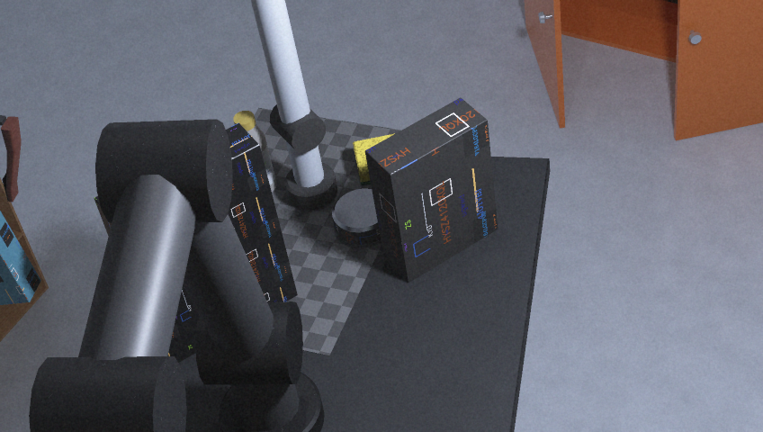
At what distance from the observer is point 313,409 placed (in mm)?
1789

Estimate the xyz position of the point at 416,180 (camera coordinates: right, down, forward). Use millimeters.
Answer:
(45, -46, 1847)

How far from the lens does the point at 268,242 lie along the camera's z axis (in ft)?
6.16

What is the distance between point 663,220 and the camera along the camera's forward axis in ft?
10.53

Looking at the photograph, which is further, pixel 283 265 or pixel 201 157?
pixel 283 265

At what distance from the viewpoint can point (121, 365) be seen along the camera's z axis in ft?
3.99

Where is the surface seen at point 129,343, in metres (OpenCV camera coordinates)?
(-0.218, 0.110, 1.241)

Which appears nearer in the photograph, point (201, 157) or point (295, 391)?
point (201, 157)

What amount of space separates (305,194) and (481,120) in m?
0.32

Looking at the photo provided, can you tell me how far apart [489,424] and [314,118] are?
1.613ft

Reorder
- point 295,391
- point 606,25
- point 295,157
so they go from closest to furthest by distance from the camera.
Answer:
1. point 295,391
2. point 295,157
3. point 606,25

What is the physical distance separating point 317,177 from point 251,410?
0.43m

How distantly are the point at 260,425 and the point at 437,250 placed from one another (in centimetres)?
36.2

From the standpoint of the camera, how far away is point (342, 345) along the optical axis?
1.90 meters

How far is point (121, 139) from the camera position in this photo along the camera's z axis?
135.9 centimetres

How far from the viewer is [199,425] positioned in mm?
1838

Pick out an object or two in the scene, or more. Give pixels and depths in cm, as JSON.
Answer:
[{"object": "box", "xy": [433, 188], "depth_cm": 187.6}]

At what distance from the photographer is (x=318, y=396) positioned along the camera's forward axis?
180.6cm
